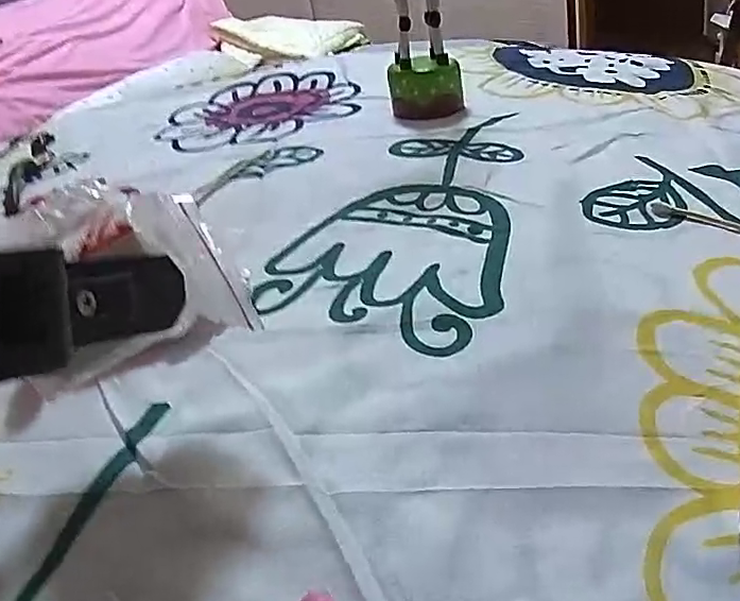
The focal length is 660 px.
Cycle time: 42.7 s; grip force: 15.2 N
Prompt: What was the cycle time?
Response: The cycle time was 42.7 s.

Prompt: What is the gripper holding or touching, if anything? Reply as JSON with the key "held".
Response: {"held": "clear plastic bag"}

Prompt: I'd like the distance from the camera to the flowered sheet at pixel (474, 411).
Response: about 180 mm

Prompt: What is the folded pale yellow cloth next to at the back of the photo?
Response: The folded pale yellow cloth is next to the pink fabric.

Prompt: Give the depth of pixel (519, 397) relative to the camera.
Response: about 183 mm

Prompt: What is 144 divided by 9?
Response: It is 16.

Prompt: Estimate the true distance between pixel (519, 397) and pixel (690, 576).
Response: about 71 mm

Prompt: Find out if pixel (219, 469) is farther than 200 mm from the camera
True or false?
Response: false

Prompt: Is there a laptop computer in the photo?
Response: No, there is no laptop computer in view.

